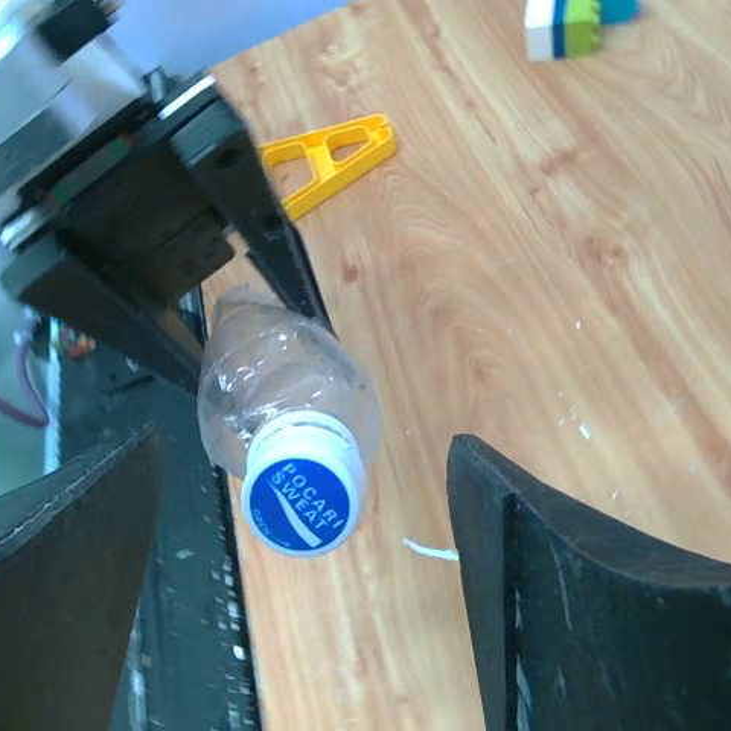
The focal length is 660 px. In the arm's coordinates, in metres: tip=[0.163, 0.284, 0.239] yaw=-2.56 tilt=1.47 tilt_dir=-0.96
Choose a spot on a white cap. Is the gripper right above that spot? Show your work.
White cap: at (305, 471)
Going straight down, the gripper lands at: (313, 456)
Gap right in the picture ≈ -0.002 m
Gap up in the picture ≈ -0.003 m
Picture right, in the arm's axes = (cos(yaw), sin(yaw)) = (cos(-2.56), sin(-2.56)) = (-0.836, -0.549)
Picture up, in the arm's axes = (-sin(yaw), cos(yaw)) = (0.549, -0.836)
Move = gap right × picture right + gap up × picture up = -0.002 × (-0.836, -0.549) + (-0.003) × (0.549, -0.836) = (0.000, 0.004) m
Goal = tip + move = (0.163, 0.284) + (0.000, 0.004) = (0.163, 0.288) m
Distance to move = √(0.000² + 0.004²) = 0.004 m
Lined up (within 0.02 m)? 0.004 < 0.02, so yes
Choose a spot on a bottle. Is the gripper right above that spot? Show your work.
Bottle: at (288, 402)
Going straight down, the gripper lands at: (313, 456)
Gap right in the picture ≈ -0.015 m
Gap up in the picture ≈ 0.029 m
Picture right, in the arm's axes = (cos(yaw), sin(yaw)) = (cos(-2.56), sin(-2.56)) = (-0.836, -0.549)
Picture up, in the arm's axes = (-sin(yaw), cos(yaw)) = (0.549, -0.836)
Move = gap right × picture right + gap up × picture up = -0.015 × (-0.836, -0.549) + 0.029 × (0.549, -0.836) = (0.028, -0.016) m
Goal = tip + move = (0.163, 0.284) + (0.028, -0.016) = (0.191, 0.268) m
Distance to move = √(0.028² + (-0.016)²) = 0.032 m
Lined up (within 0.02 m)? 0.032 ≥ 0.02, so no
